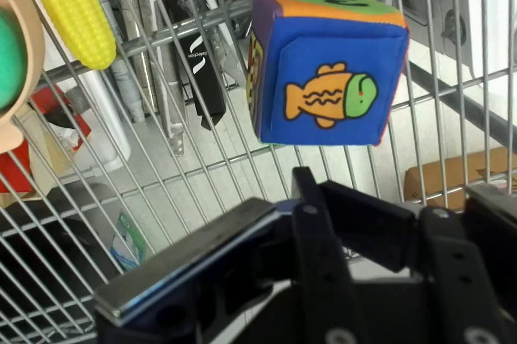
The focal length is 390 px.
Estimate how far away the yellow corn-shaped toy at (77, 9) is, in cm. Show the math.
True size ≈ 3.1 cm
Edge pixels: (52, 22), (97, 0)
Apparent size = √((97 − 52)² + (22 − 0)²) = 50 px
Distance = focal length × true size ÷ apparent size = 390 × 3.1 ÷ 50 = 24.2 cm
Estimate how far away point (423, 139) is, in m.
1.169
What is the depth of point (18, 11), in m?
0.211
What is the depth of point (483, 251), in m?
0.121
